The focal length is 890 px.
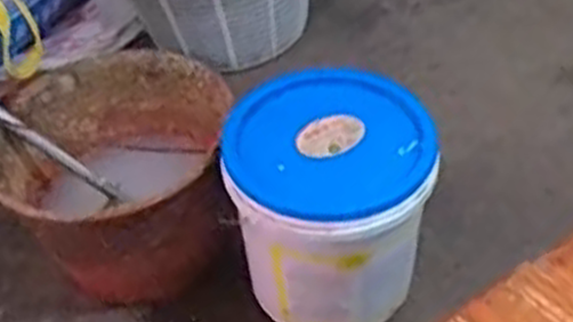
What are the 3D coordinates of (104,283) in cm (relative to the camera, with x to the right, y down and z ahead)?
(-25.3, 17.1, 125.0)

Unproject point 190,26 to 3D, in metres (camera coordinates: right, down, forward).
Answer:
(-0.165, -0.230, 1.553)

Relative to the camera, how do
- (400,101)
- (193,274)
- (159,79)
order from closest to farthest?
1. (400,101)
2. (193,274)
3. (159,79)

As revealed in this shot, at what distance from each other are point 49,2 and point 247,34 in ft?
1.414

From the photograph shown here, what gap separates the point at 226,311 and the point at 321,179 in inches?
10.44

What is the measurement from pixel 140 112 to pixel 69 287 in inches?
11.21

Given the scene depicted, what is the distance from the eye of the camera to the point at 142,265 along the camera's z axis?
4.005 feet

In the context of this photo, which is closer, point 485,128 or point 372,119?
point 372,119

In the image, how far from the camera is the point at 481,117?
1439 mm

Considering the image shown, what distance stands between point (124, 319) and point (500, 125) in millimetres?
659

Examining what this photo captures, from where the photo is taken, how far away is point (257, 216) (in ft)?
3.443

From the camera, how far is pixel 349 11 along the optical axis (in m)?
1.693

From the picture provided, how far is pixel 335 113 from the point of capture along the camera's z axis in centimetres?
108.6

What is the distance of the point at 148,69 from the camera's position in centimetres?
130.8

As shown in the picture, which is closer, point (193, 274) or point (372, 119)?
point (372, 119)

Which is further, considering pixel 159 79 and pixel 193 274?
pixel 159 79

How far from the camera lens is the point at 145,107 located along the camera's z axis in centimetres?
136.3

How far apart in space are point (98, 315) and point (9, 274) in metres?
0.191

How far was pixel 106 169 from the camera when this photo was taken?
4.336ft

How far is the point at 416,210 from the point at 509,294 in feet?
1.611

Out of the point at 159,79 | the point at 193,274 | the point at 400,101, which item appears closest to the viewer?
the point at 400,101

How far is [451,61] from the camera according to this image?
61.39 inches

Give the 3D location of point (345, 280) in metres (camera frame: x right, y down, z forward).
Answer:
(0.072, 0.146, 1.083)
